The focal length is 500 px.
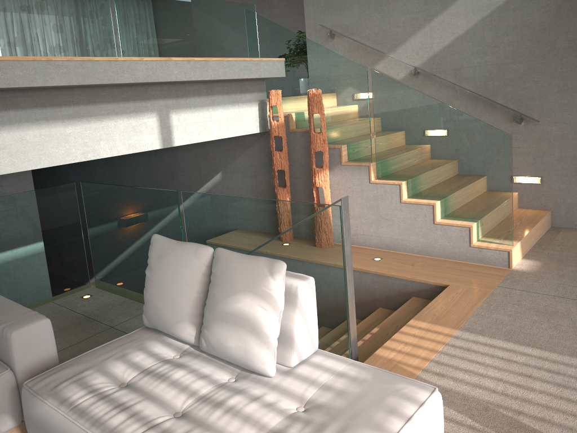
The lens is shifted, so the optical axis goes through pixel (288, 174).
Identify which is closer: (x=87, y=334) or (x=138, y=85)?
(x=87, y=334)

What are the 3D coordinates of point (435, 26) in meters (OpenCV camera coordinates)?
(1.67, -1.68, 5.63)

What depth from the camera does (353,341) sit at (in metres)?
3.02

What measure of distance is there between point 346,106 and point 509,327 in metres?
2.60

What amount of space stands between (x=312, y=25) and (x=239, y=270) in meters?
5.05

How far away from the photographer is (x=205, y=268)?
247 cm

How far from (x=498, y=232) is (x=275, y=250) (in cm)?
226

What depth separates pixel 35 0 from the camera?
11.5ft

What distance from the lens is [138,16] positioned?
13.6 feet

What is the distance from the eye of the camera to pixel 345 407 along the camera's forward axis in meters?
1.90

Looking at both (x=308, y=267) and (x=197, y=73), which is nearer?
(x=308, y=267)

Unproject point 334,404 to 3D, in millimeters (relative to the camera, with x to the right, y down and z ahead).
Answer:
(178, 890, 1928)

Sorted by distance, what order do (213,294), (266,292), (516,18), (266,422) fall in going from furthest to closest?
(516,18) → (213,294) → (266,292) → (266,422)

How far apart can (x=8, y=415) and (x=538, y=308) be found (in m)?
3.24

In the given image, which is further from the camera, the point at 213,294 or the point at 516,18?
the point at 516,18

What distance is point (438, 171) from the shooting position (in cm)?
452

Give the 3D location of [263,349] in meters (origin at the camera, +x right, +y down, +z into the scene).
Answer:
(-0.11, 0.75, 2.14)

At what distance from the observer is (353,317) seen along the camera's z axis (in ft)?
9.88

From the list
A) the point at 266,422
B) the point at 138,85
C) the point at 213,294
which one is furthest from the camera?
the point at 138,85

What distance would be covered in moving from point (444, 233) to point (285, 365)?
8.79 ft

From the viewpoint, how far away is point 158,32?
4.29 m

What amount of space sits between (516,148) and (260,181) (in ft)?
9.31

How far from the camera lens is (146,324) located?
2.70 m
